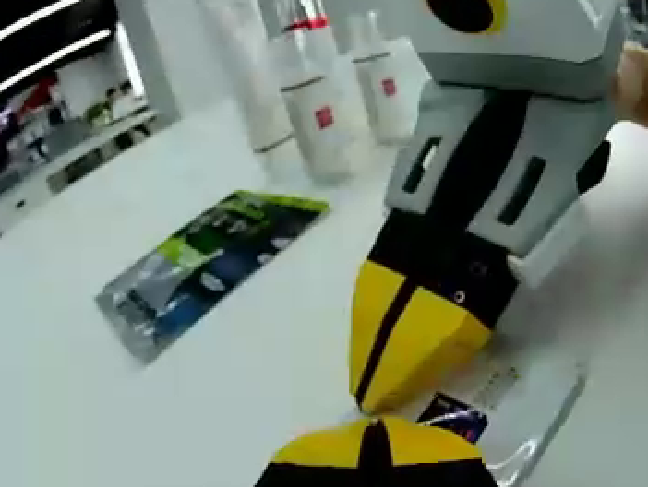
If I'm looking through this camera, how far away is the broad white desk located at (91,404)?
Somewhere near 6.7 inches.
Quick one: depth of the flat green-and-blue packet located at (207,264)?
The depth is 9.8 inches.
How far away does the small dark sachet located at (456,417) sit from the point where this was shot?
4.5 inches or so.
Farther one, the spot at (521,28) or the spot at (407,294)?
The spot at (407,294) is further.
